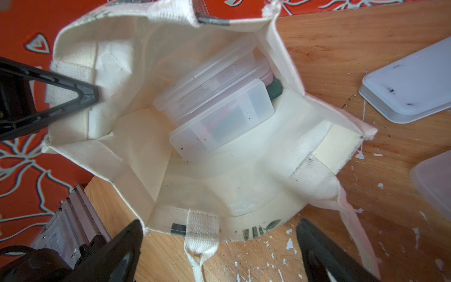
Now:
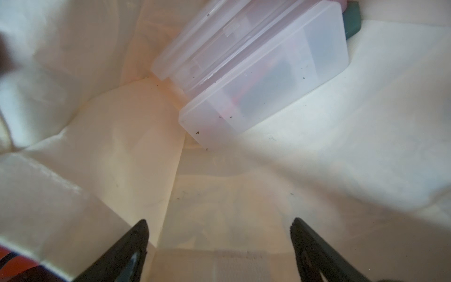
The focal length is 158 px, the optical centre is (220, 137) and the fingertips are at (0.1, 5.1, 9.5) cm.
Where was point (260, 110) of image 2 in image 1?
[225, 139]
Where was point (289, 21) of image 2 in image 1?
[240, 85]
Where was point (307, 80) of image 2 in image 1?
[252, 119]
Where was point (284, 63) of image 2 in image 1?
[238, 108]
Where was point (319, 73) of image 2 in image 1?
[258, 116]
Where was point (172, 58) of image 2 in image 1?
[169, 98]
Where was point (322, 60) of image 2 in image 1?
[259, 109]
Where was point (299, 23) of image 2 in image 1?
[244, 89]
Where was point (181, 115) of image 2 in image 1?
[171, 135]
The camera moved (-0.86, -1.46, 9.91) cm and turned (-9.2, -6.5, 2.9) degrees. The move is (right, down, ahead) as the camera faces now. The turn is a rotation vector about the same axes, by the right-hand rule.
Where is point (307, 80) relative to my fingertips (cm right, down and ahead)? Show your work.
Match in image 1: (252, 119)
Lens distortion: small
Corrected for the turn = (252, 119) rotated by (9.2, 6.5, -2.9) degrees = (271, 89)
Disparity in x = 271 - 307 = -36 px
Pixels from centre = 271 - 220 = 51 px
Depth = (focal length * move right - pixels from centre * move ahead) / disparity = (158 * (-0.86) - 51 * 9.91) / (-36) = (-135.88 - 505.41) / (-36) = -641.29 / (-36) = 17.8 cm
Right of the camera ~ 9.9 cm
Down from the camera ~ -6.0 cm
From the fingertips = (right, down, depth) - fingertips = (9.9, -6.0, 17.8) - (0.1, 5.1, 9.5) = (9.8, -11.1, 8.3) cm
Between the fingers? no
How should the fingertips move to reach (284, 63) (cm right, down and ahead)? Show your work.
Match in image 1: (238, 108)
Lens distortion: small
Corrected for the turn = (238, 108) rotated by (9.2, 6.5, -2.9) degrees = (255, 78)
Disparity in x = 255 - 284 = -29 px
Pixels from centre = 255 - 220 = 35 px
Depth = (focal length * move right - pixels from centre * move ahead) / disparity = (158 * (-0.86) - 35 * 9.91) / (-29) = (-135.88 - 346.85) / (-29) = -482.73 / (-29) = 16.6 cm
Right of the camera ~ 6.7 cm
Down from the camera ~ -7.3 cm
From the fingertips = (right, down, depth) - fingertips = (6.7, -7.3, 16.6) - (0.1, 5.1, 9.5) = (6.6, -12.4, 7.1) cm
Between the fingers? no
